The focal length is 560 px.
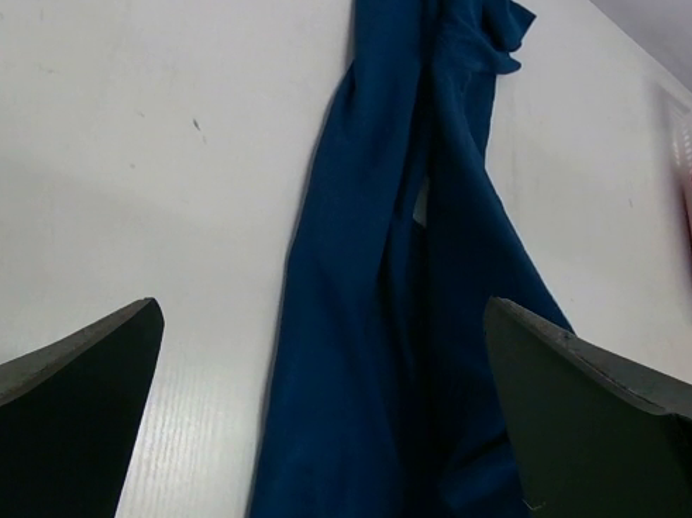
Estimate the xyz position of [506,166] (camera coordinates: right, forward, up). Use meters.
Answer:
(0.149, 0.517, 0.086)

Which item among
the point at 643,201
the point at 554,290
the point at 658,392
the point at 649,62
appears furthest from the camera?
the point at 649,62

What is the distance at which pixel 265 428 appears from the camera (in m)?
0.30

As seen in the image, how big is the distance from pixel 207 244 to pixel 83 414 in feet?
0.71

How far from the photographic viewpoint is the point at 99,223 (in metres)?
0.28

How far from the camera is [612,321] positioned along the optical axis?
55.8 centimetres

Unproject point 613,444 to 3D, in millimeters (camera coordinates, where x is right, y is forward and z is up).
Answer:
(41, 86, -28)

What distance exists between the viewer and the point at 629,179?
0.67 meters

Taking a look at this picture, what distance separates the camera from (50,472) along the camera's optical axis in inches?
3.54

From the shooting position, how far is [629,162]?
68.2 centimetres

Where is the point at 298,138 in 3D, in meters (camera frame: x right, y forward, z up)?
(-0.033, 0.374, 0.082)

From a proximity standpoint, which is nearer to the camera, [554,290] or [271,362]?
[271,362]

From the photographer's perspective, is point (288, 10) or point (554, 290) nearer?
point (288, 10)

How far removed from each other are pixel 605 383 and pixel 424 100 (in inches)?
15.18

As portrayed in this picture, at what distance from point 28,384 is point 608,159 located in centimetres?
68.0

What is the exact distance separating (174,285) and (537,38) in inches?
20.65

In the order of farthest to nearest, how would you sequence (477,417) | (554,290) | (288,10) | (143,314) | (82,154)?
(554,290)
(288,10)
(477,417)
(82,154)
(143,314)

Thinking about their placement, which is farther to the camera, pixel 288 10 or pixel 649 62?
pixel 649 62

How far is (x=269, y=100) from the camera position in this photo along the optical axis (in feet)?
1.21

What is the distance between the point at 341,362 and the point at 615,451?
26.2 cm

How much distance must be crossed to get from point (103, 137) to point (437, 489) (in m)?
0.28

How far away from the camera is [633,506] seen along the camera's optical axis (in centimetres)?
8.1

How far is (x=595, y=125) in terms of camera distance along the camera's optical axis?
653mm
